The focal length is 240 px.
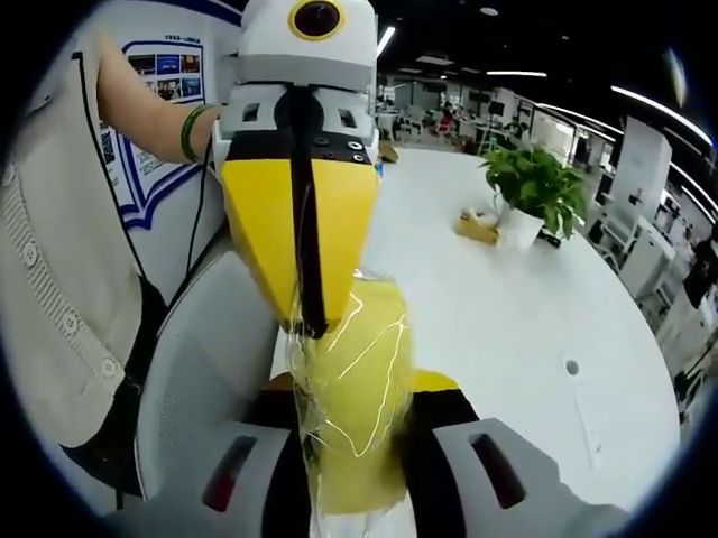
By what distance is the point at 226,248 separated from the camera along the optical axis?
1911 millimetres

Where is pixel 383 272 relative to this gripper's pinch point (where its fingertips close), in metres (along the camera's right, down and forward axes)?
(0.040, -0.036, 0.422)

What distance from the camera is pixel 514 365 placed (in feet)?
1.14

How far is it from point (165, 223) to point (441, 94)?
6189mm

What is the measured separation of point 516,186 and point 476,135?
569.7 centimetres

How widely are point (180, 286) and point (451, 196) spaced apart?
192.8cm

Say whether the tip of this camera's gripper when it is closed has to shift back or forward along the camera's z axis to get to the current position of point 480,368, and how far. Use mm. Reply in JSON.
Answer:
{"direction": "forward", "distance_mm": 228}

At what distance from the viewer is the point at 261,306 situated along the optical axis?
41.7 centimetres

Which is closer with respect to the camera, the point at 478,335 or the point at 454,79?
the point at 478,335

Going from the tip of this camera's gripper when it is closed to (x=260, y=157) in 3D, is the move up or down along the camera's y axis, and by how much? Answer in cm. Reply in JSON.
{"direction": "up", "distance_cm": 8.9}

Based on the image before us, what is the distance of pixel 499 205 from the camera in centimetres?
66.5

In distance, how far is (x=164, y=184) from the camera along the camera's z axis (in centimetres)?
116.4

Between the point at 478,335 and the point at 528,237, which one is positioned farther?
the point at 528,237

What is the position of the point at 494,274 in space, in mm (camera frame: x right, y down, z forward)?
(345, 24, 546)

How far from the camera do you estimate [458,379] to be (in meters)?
0.34

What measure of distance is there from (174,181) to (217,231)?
2.507ft

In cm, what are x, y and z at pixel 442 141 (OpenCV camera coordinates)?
(201.0, -303.8, 503.1)

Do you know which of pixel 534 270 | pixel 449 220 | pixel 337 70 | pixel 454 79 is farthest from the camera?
pixel 454 79

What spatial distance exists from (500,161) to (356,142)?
0.67 meters

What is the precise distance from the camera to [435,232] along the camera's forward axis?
0.69 meters

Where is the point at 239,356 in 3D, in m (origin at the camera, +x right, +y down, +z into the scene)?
(-0.201, 0.153, 0.334)

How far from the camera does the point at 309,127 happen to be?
83 mm

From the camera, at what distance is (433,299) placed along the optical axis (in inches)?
19.09

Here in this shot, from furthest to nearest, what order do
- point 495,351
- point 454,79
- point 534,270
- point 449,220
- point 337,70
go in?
point 454,79
point 449,220
point 534,270
point 495,351
point 337,70

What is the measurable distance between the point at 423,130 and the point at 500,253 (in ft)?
18.54

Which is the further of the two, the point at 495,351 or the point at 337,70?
the point at 495,351

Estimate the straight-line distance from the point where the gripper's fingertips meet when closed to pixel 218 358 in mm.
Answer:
300
